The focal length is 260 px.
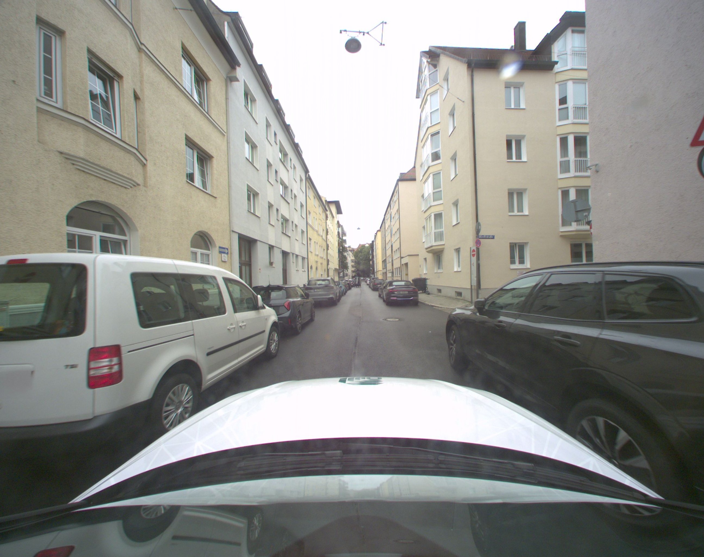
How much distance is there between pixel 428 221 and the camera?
19.4 m

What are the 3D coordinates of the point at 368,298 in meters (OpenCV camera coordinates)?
(0.97, 1.69, 21.30)

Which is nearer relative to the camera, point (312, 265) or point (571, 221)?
point (571, 221)

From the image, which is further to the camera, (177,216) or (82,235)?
(177,216)

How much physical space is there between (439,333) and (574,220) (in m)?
4.63

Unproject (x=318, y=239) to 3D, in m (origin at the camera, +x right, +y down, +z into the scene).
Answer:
(-5.51, -5.34, 37.66)

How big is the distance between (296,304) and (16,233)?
5.24 m

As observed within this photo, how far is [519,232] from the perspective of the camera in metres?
13.7

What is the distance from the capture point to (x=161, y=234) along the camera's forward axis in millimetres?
7911

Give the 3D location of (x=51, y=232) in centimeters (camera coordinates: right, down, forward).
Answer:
(-587, -84, 507)

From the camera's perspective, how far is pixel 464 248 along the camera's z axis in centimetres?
1460

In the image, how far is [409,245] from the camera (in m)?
35.9

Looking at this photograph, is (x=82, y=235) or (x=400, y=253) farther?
(x=400, y=253)

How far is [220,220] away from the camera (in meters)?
11.3

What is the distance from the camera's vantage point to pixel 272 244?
1768 centimetres

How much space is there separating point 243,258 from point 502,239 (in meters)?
13.7

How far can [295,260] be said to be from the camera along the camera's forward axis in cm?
2384

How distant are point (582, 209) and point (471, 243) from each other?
22.3 ft

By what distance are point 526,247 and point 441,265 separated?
6.16m

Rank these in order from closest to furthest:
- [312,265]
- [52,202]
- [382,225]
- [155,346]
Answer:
[155,346]
[52,202]
[312,265]
[382,225]

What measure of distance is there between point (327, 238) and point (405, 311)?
3912cm

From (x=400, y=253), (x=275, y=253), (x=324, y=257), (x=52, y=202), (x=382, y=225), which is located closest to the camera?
(x=52, y=202)

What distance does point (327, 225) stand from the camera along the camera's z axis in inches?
1940
